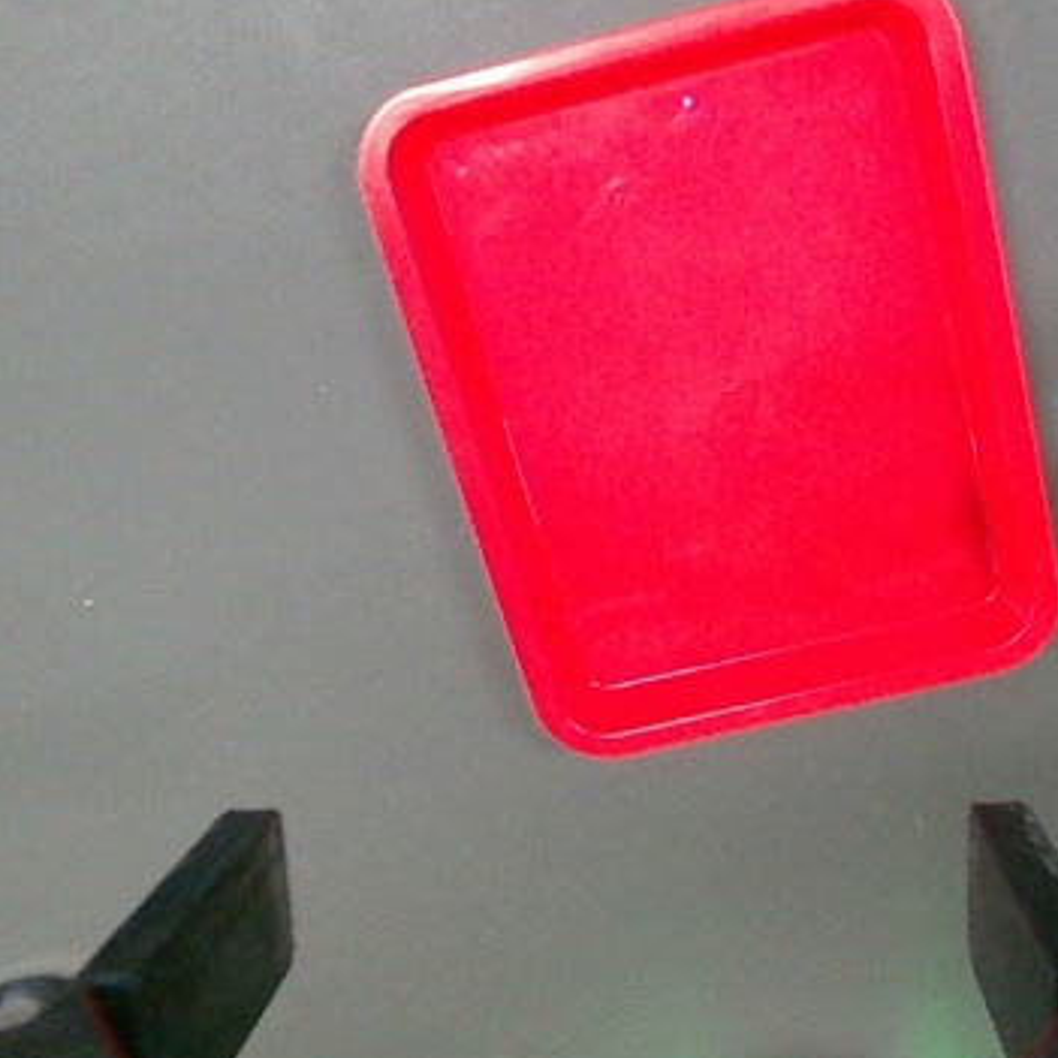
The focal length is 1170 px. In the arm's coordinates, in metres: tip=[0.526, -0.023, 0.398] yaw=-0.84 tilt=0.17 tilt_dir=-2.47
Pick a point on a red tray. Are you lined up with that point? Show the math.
Red tray: pixel (691, 254)
Going straight down, the gripper lands at: (691, 355)
Error right in the picture ≈ 0.002 m
Error up in the picture ≈ 0.048 m
Picture right, in the arm's axes = (cos(yaw), sin(yaw)) = (cos(-0.84), sin(-0.84)) = (0.667, -0.745)
Picture up, in the arm's axes = (-sin(yaw), cos(yaw)) = (0.745, 0.667)
Move = error right × picture right + error up × picture up = 0.002 × (0.667, -0.745) + 0.048 × (0.745, 0.667) = (0.037, 0.031) m
Goal = tip + move = (0.526, -0.023) + (0.037, 0.031) = (0.563, 0.008) m
Length of the move = √(0.037² + 0.031²) = 0.048 m
Lined up (within 0.02 m)? 0.048 ≥ 0.02, so no
